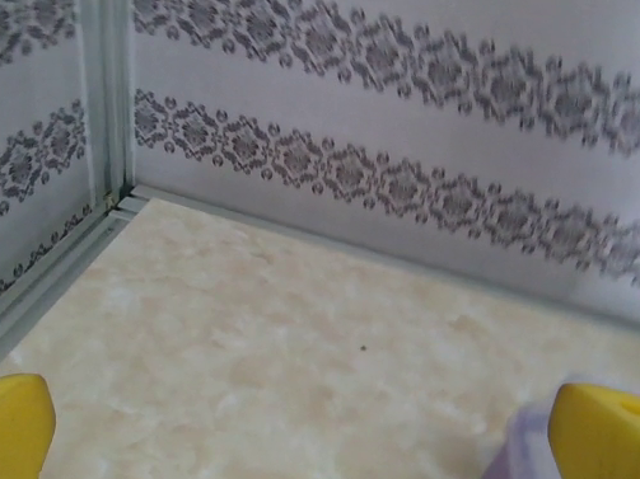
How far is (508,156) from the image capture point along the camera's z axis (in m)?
0.497

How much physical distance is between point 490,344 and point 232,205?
0.322 m

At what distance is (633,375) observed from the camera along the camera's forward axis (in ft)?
1.612

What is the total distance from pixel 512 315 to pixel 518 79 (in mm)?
235

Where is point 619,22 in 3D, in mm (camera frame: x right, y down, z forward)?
(245, -179, 412)

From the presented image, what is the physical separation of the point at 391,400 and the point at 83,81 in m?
0.427

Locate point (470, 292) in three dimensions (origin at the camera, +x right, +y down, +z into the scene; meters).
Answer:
(0.159, 0.056, 0.541)

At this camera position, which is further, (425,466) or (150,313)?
(150,313)

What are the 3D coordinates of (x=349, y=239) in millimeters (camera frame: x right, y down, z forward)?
(34, 0, 588)

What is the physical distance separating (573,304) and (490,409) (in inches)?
8.40

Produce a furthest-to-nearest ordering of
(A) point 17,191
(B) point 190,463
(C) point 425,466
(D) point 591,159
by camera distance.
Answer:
(D) point 591,159 > (A) point 17,191 > (C) point 425,466 > (B) point 190,463

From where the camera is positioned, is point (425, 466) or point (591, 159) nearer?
point (425, 466)

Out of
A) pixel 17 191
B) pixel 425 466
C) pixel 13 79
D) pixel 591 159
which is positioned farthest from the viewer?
pixel 591 159

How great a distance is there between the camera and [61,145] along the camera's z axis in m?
0.496

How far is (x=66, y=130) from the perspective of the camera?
495 mm

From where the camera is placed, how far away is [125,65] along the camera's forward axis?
0.512 meters

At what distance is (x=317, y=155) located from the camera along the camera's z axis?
0.539 m

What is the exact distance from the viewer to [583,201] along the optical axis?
507 mm

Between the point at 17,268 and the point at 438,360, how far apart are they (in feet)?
1.350

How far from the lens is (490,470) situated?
14.06 inches

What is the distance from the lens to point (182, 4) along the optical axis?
0.472m

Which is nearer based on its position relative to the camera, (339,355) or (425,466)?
(425,466)

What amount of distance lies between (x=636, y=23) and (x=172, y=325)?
46.1cm
